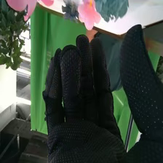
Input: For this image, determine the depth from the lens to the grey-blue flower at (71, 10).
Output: roughly 0.21m
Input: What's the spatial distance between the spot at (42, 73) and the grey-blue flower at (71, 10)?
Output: roughly 1.26m
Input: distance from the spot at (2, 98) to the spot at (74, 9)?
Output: roughly 3.18m
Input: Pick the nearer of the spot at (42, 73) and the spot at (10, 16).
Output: the spot at (42, 73)
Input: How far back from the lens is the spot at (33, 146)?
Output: roughly 2.35m
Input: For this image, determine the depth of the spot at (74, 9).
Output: roughly 0.21m
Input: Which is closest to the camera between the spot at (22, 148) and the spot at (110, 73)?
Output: the spot at (110, 73)
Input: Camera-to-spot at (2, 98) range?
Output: roughly 2.37m
